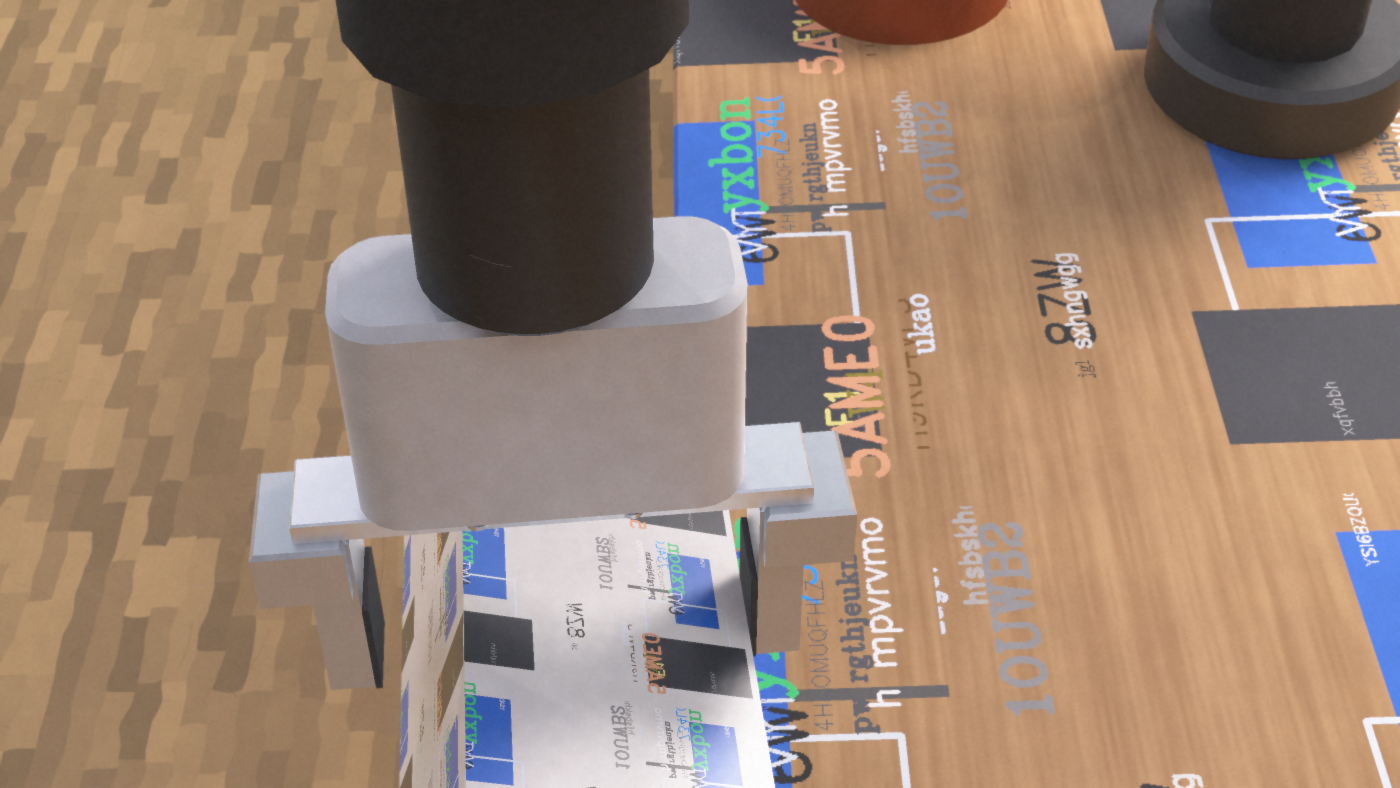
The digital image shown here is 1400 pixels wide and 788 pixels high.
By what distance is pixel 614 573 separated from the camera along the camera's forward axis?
1.457 feet

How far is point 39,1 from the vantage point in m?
2.044

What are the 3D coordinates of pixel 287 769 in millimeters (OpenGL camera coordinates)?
(-300, -273, -1332)

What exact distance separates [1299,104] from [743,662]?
42.1cm

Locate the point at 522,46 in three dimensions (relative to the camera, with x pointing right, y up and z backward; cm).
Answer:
(-2.9, 5.8, -30.4)

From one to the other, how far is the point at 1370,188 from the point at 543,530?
44.9 cm

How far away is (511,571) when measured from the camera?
43.4 centimetres

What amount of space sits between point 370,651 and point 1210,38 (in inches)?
19.28

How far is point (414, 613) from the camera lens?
48.6 cm

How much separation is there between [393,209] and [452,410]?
1428 millimetres

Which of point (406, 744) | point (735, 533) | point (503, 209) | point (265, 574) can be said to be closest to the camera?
point (503, 209)

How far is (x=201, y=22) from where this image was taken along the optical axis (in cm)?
200.4

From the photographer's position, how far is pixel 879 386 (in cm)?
68.0

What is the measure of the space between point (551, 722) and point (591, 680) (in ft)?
0.055

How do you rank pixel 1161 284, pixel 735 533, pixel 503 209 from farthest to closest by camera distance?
pixel 1161 284
pixel 735 533
pixel 503 209

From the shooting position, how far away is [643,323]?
0.365 metres

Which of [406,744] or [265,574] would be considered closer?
[265,574]

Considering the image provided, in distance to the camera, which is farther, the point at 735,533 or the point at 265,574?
the point at 735,533

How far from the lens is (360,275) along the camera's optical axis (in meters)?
0.374

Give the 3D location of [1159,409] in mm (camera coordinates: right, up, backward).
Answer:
(167, -6, -667)

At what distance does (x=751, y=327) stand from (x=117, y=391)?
3.445ft

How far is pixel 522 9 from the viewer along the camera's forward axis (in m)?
0.300
